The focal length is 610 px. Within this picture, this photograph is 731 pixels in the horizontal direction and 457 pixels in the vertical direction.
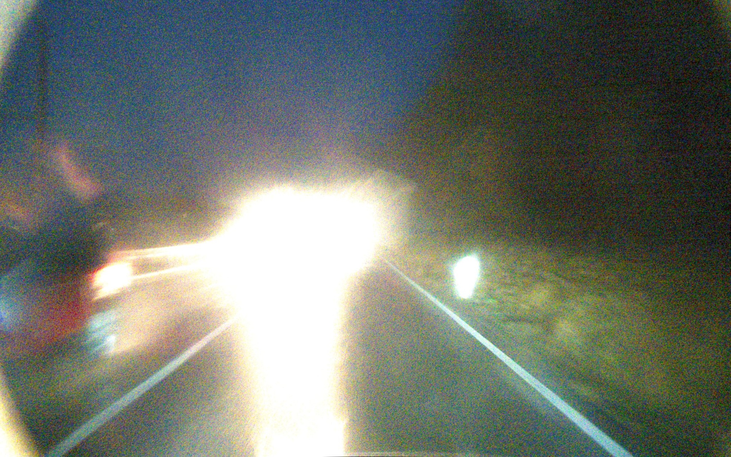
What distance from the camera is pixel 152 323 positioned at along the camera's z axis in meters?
9.22

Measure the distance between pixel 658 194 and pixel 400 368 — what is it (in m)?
11.0

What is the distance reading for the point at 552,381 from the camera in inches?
247

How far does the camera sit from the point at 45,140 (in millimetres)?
24226

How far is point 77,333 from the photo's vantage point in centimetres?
603

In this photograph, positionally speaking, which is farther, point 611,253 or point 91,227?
point 611,253

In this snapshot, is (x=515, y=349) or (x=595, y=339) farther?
(x=595, y=339)

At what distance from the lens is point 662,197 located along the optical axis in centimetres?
1544

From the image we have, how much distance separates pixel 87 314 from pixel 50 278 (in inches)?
33.5

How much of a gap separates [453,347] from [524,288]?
21.2ft

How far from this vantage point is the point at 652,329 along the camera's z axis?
27.4ft

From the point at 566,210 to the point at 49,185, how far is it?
2011 cm

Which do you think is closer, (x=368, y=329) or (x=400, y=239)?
(x=368, y=329)

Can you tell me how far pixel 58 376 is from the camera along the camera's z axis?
593 centimetres

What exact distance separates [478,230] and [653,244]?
74.3 feet

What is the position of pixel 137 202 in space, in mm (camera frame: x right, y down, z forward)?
(-26371, -2366, 69371)

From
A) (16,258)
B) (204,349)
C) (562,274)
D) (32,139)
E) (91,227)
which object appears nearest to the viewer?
(16,258)

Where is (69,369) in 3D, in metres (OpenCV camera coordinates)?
(-3.05, 1.39, 6.22)

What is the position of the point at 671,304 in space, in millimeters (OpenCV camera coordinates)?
(4380, 1114, 8993)

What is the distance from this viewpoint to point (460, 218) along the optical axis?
40.4 metres

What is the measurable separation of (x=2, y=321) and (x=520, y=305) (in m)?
9.87

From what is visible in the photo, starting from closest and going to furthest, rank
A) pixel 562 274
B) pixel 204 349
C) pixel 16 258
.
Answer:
1. pixel 16 258
2. pixel 204 349
3. pixel 562 274

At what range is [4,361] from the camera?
15.7 ft
